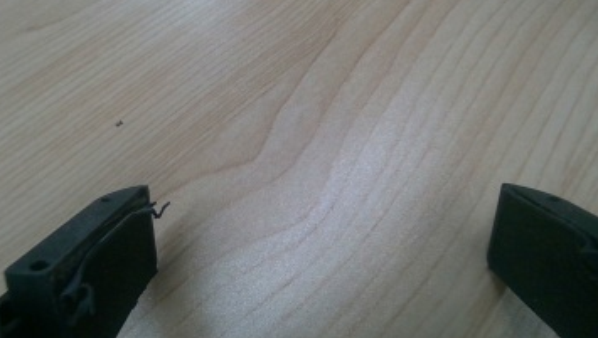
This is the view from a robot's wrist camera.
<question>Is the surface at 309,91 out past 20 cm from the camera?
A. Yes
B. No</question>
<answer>B.</answer>
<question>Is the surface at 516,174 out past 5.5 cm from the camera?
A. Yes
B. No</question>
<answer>A.</answer>
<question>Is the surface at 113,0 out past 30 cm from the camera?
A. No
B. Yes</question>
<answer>A.</answer>
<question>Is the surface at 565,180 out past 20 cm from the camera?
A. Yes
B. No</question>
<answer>B.</answer>
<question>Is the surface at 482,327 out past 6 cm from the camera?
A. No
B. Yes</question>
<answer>B.</answer>
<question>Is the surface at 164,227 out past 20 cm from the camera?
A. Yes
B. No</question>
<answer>B.</answer>
